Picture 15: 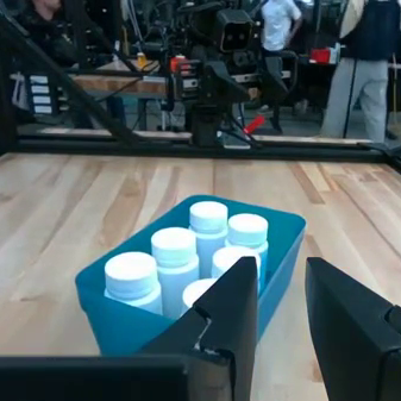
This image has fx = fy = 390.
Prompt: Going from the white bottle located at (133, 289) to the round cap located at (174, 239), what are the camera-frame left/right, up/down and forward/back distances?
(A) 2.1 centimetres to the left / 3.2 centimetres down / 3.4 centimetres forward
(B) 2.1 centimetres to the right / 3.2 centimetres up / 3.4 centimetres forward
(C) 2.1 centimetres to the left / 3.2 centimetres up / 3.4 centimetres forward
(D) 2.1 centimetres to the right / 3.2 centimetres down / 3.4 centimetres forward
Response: (B)

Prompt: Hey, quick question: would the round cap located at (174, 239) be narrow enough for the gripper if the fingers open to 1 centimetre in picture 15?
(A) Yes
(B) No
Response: (B)

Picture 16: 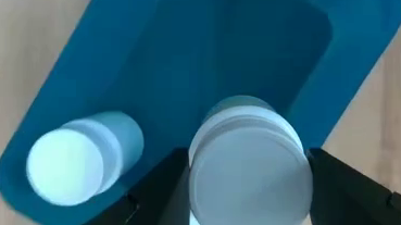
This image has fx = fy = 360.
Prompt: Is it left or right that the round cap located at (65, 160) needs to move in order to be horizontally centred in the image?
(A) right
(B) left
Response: (A)

